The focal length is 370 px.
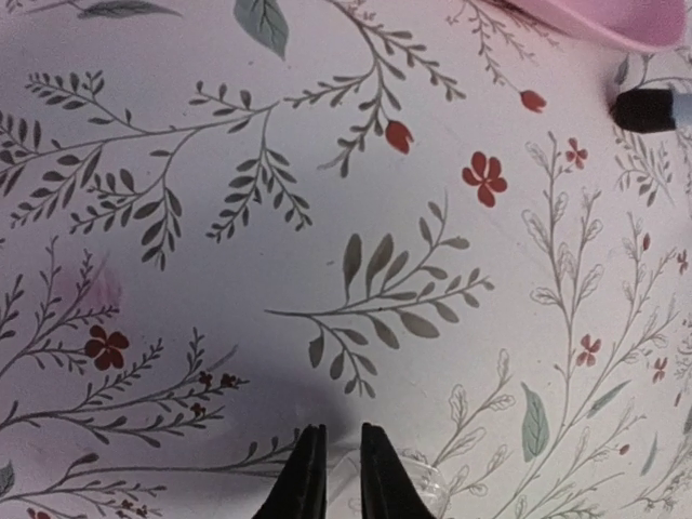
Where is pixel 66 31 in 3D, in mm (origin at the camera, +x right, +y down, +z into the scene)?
(-97, -78, 88)

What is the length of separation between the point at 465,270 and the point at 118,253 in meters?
0.103

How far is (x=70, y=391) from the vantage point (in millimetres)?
88

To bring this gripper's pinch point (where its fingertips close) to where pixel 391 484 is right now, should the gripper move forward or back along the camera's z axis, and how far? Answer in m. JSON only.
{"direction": "back", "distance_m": 0.029}

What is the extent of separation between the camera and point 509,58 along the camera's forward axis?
11.3 cm

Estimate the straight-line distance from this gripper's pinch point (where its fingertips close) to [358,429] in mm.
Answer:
10

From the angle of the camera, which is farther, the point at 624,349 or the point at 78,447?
the point at 624,349

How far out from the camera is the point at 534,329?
0.113 metres

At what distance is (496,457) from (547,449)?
0.025 meters

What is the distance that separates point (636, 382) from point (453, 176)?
0.129 m

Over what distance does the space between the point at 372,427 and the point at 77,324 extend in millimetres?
90

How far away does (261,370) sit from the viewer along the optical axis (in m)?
0.099

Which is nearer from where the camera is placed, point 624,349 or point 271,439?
point 271,439

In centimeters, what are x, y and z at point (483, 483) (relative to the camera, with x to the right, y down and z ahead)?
(5.1, 8.4, 11.0)

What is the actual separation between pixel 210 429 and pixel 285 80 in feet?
0.347

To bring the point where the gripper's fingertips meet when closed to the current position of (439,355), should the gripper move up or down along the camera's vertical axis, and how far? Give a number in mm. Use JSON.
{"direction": "up", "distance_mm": 21}

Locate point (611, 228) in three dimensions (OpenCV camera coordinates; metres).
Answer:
(0.107, -0.010, 0.120)

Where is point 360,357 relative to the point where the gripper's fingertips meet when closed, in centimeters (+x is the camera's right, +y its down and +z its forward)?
(0.5, -2.2, 0.9)

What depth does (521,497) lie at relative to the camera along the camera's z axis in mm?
113

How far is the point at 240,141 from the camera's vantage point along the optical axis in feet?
0.321

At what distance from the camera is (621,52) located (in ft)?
0.410

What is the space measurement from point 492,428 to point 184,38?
0.164m

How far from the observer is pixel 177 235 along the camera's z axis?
95 millimetres

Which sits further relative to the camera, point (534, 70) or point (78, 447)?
point (534, 70)

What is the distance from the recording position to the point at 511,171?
0.112 metres
